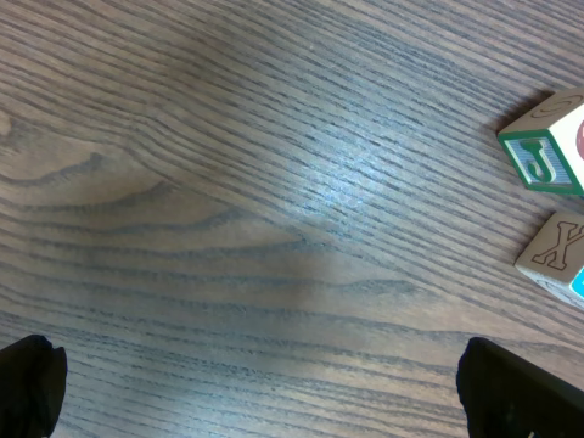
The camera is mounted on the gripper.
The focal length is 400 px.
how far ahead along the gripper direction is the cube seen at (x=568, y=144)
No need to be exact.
Roughly 6 centimeters ahead of the tips.
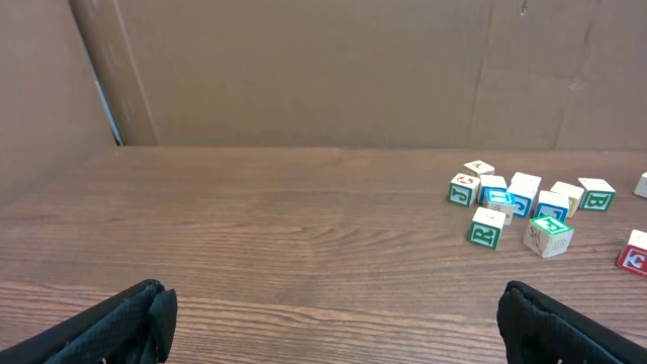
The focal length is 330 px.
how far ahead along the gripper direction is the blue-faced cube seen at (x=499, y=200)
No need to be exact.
Roughly 26 centimeters ahead of the tips.
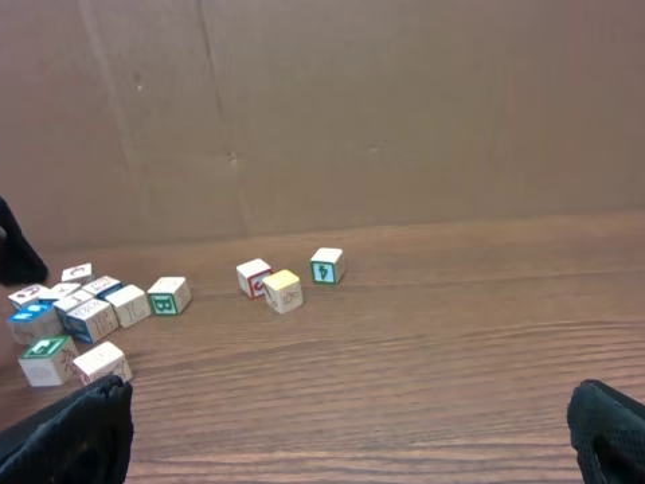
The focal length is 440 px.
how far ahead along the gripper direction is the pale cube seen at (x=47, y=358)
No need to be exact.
Roughly 23 centimeters ahead of the tips.
